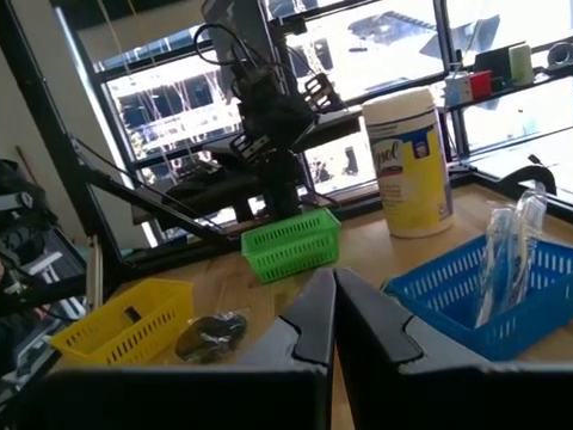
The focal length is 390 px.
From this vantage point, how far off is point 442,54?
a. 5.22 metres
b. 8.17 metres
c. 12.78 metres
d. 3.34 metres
d
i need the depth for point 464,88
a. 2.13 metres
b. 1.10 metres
a
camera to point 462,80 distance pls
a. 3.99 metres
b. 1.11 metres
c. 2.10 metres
c
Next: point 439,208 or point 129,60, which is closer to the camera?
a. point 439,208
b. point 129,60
a
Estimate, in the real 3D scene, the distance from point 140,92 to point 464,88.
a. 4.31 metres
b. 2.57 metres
b
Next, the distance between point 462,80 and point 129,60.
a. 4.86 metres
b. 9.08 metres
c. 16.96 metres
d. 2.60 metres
d
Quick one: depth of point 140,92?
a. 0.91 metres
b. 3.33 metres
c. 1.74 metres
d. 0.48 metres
b
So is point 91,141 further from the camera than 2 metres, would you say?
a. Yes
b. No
a
